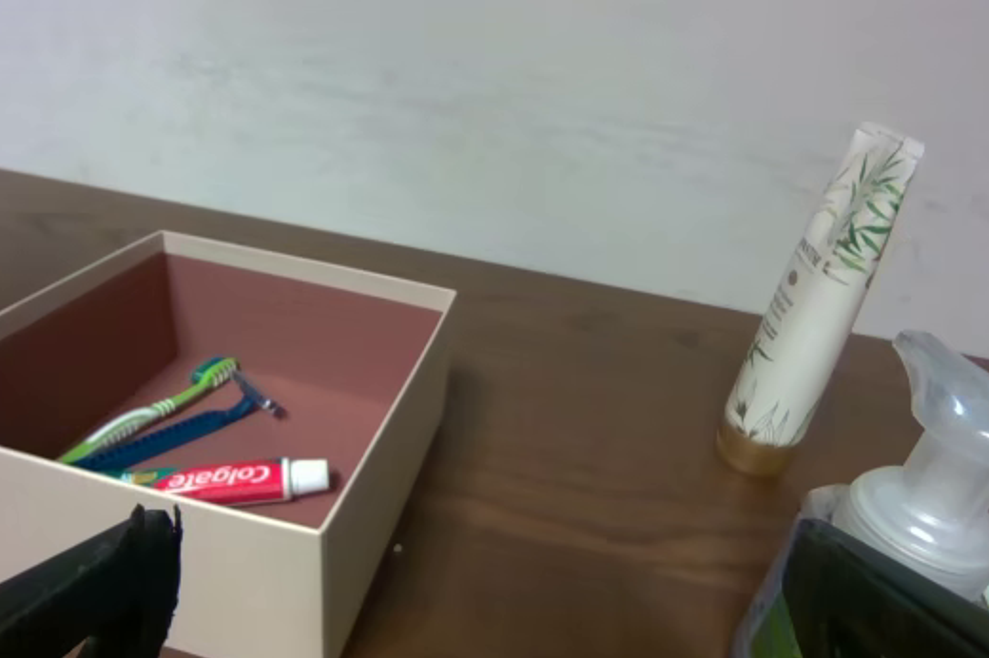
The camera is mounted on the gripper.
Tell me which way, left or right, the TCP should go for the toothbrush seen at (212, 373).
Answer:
I'm going with left.
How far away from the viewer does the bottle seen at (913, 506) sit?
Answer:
Depth: 183 mm.
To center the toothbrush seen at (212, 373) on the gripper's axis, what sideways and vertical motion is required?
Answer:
You'd move 171 mm left and 110 mm down.
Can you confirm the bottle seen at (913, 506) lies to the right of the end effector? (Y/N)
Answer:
Y.
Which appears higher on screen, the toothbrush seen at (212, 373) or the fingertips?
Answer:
The toothbrush seen at (212, 373) is higher in the image.
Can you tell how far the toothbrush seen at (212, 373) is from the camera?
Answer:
390 mm from the camera.
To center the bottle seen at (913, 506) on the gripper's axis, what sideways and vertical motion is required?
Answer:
You'd move 130 mm right and 51 mm down.
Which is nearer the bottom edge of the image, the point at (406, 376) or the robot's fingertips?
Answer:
The robot's fingertips are closer to the bottom edge than the point at (406, 376).
